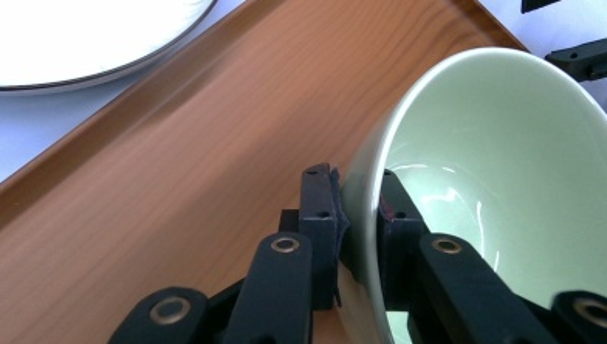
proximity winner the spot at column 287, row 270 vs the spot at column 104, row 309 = The spot at column 287, row 270.
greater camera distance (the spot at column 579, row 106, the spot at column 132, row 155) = The spot at column 132, row 155.
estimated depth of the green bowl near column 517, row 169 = 5.2 in.
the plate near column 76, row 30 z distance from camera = 5.9 in.
